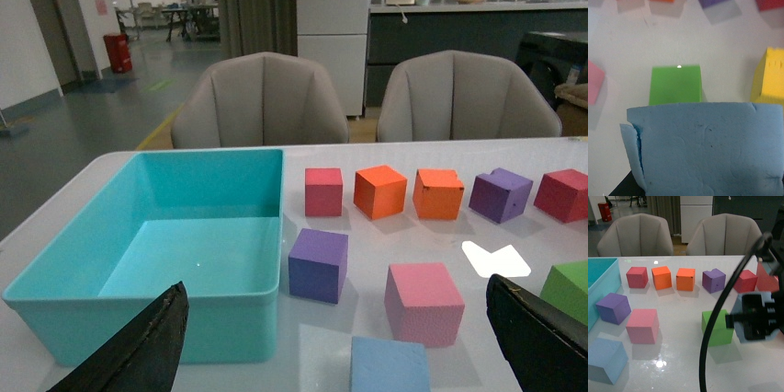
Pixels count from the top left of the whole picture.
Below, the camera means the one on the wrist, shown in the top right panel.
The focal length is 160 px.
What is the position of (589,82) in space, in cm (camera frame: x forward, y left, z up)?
(25.3, 15.5, 2.5)

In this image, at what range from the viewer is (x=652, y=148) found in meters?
0.062

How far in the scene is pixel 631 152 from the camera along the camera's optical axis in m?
0.064

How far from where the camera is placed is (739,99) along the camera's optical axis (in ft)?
0.811

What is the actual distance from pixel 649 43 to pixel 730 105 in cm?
27.3

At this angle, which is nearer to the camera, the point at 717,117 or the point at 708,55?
the point at 717,117

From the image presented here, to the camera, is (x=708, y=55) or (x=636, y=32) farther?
(x=636, y=32)

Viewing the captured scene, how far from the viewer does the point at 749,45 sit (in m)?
0.276

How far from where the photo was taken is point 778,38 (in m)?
0.274

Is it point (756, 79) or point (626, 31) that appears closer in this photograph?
point (756, 79)

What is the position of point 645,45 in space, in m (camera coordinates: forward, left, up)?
(0.300, 0.077, 0.098)

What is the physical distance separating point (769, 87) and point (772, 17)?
17.6 cm

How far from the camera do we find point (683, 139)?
61 mm

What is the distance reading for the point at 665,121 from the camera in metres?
0.063

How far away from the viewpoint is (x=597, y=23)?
335mm

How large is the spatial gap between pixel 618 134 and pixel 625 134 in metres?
0.210

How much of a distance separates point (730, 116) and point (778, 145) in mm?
20
